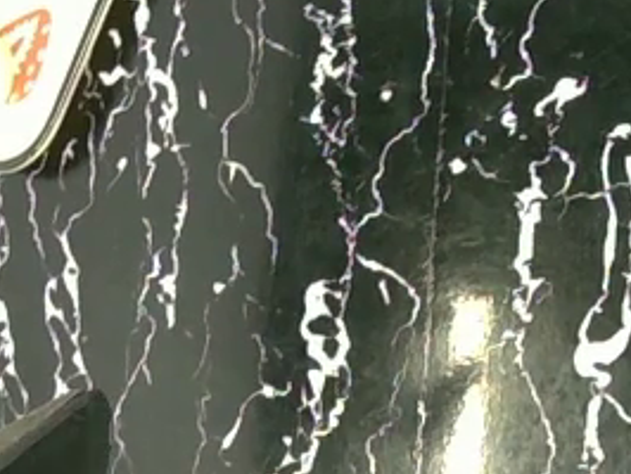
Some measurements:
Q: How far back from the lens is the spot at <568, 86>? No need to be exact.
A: approximately 15in
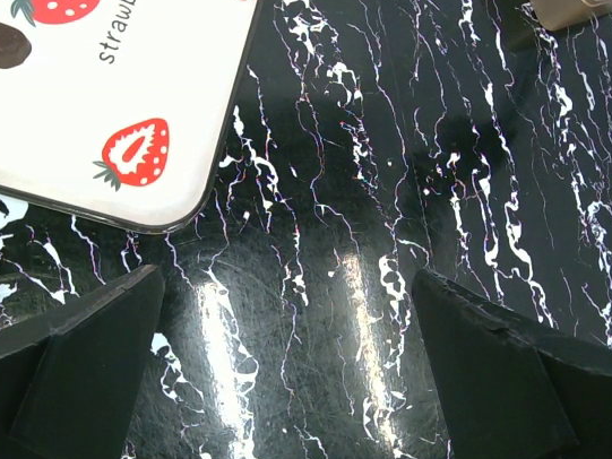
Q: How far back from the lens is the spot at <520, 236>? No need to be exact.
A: approximately 19in
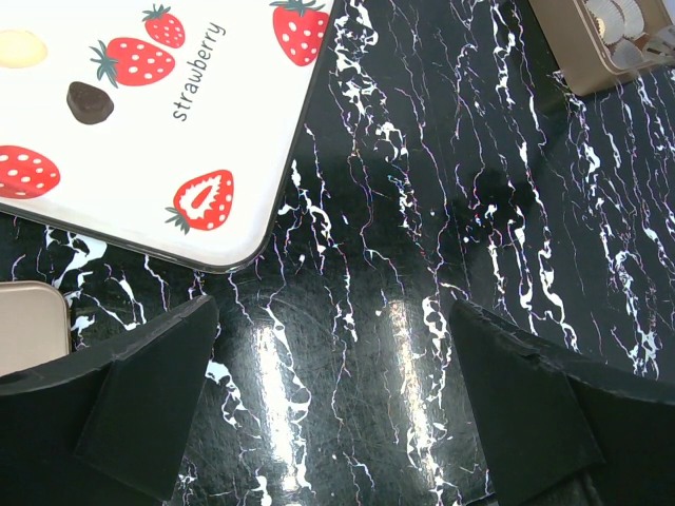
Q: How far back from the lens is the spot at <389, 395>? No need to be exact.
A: approximately 15in
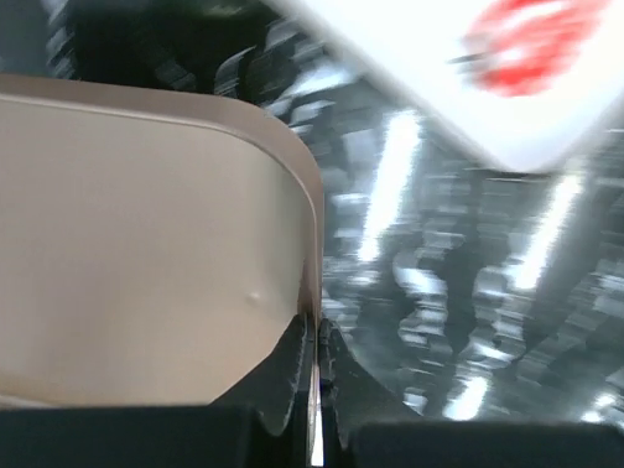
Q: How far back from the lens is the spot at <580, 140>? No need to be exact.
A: approximately 10in
